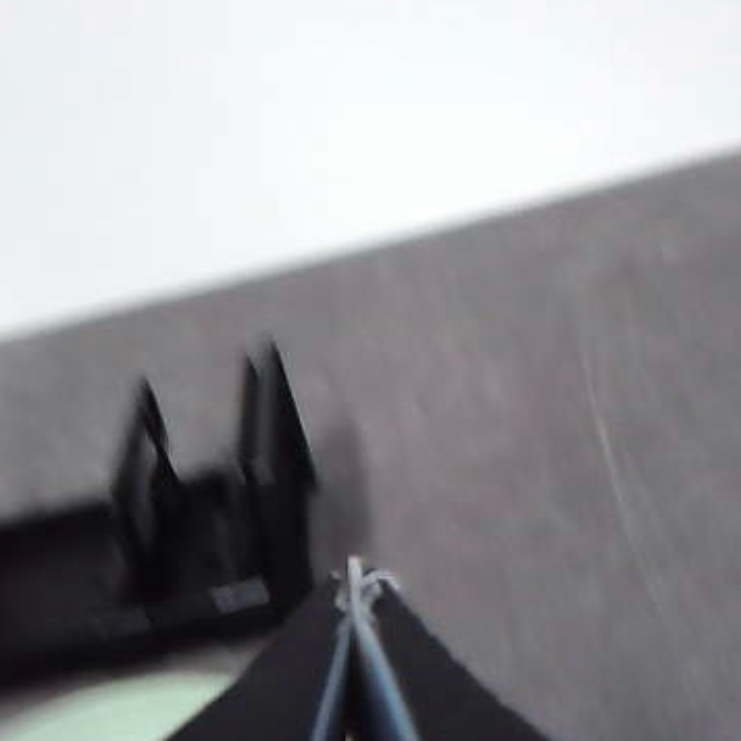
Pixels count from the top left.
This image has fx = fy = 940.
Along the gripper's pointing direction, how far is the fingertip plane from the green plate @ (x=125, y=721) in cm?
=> 18.2 centimeters
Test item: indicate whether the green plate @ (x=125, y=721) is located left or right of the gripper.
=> left
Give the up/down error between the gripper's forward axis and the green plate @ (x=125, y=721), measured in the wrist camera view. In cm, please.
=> 17.1 centimeters down
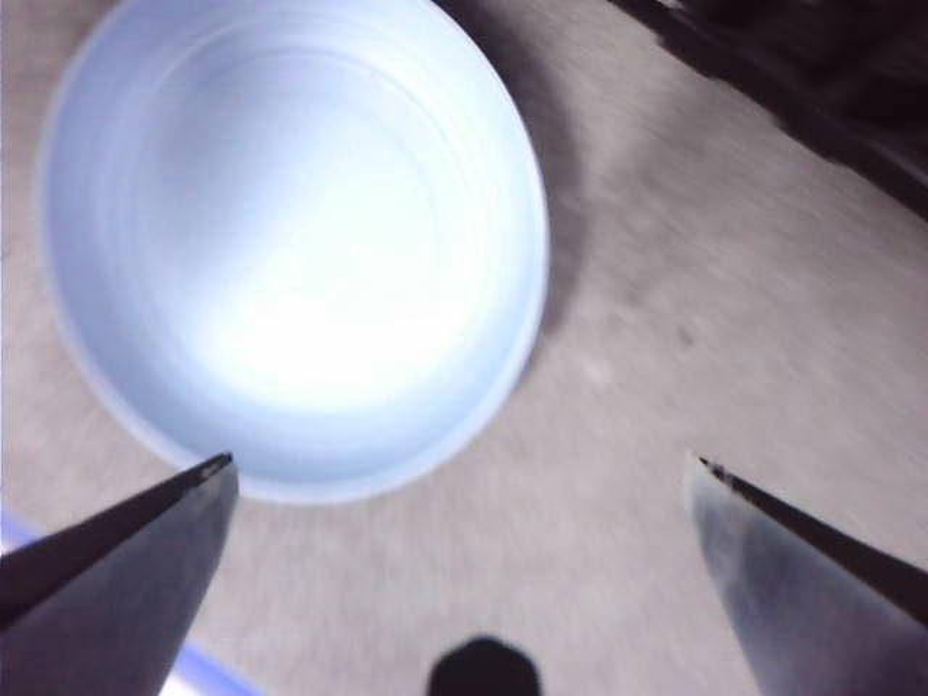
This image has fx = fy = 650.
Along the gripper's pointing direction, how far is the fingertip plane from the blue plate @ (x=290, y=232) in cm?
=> 14.9 centimeters
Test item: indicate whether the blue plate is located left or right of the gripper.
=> left
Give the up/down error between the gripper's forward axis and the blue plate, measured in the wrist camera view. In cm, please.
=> 1.9 centimeters up
